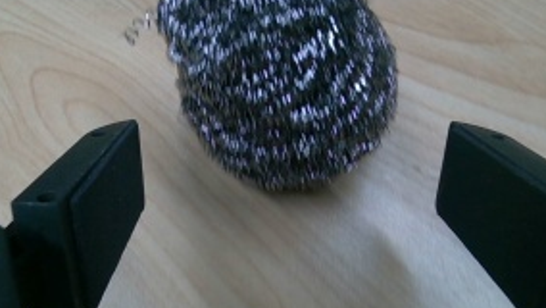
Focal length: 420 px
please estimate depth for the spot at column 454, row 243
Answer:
12.3 cm
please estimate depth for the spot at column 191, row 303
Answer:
11.6 cm
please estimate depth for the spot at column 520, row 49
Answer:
15.5 cm
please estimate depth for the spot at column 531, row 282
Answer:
7.3 cm
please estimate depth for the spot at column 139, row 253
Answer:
12.2 cm
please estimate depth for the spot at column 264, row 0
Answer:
9.5 cm
